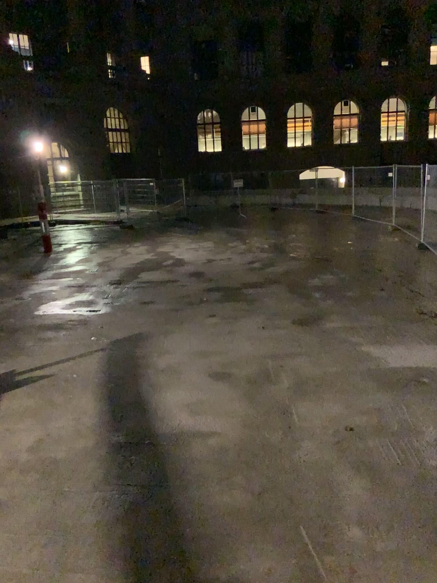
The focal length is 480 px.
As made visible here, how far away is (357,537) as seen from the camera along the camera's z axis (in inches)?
109

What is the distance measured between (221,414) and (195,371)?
36.4 inches

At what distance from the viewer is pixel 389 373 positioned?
4.67 m

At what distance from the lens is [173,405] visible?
14.1ft

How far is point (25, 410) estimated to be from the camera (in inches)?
172

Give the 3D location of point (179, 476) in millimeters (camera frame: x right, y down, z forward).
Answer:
(-262, 1325, 3355)

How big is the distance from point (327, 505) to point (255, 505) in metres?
0.45

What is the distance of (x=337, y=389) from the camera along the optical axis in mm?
4426

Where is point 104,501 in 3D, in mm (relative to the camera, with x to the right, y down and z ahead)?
(-737, 1410, 3156)

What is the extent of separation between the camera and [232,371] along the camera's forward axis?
495cm

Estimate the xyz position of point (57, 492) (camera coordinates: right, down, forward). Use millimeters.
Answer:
(-1085, 1396, 3264)

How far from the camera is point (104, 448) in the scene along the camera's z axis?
12.2 ft

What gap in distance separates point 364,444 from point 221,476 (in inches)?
43.7

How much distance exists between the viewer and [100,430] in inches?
156

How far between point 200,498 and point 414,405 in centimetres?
204

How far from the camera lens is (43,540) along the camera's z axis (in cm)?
288
